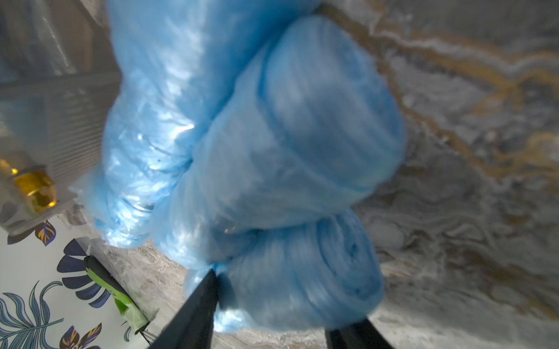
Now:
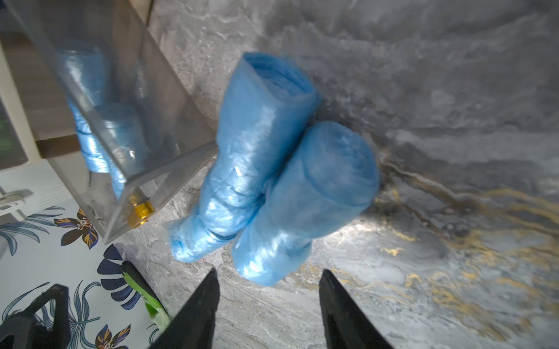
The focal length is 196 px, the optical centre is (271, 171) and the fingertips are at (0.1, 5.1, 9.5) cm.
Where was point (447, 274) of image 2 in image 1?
[475, 224]
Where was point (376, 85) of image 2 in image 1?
out of view
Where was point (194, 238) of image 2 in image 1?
[107, 210]
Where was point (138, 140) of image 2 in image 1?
out of view
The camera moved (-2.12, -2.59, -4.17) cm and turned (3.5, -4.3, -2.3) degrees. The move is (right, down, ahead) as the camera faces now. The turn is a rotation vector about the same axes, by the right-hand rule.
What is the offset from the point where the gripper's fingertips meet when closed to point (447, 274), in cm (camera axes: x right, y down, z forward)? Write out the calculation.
Same point in image 1: (475, 224)
Lens distortion: small
Corrected for the turn = (475, 224) rotated by (-3.5, 4.3, 2.3) degrees = (510, 252)
Shift in x = 510 − 447 = 63 px
Pixels from centre = 510 − 271 = 239 px
Depth = (focal length × move right − pixels from centre × move ahead) / shift = (196 × (-2.12) − 239 × (-4.17)) / 63 = (-415.52 − (-996.63)) / 63 = 581.11 / 63 = 9.2 cm
Right of the camera ≈ 8.4 cm
Down from the camera ≈ 4.6 cm
Offset = (right, down, depth) − fingertips = (8.4, 4.6, 9.2) − (0.1, 5.1, 9.5) = (8.3, -0.5, -0.3) cm
Is that point where the fingertips would close? no
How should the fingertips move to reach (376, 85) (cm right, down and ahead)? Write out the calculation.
Same point in image 1: out of view, so can't triangulate
Depth ≈ 8.5 cm
Right of the camera ≈ 4.6 cm
Down from the camera ≈ -3.5 cm
Offset = (right, down, depth) − fingertips = (4.6, -3.5, 8.5) − (0.1, 5.1, 9.5) = (4.5, -8.6, -1.0) cm
Is that point where the fingertips would close? no
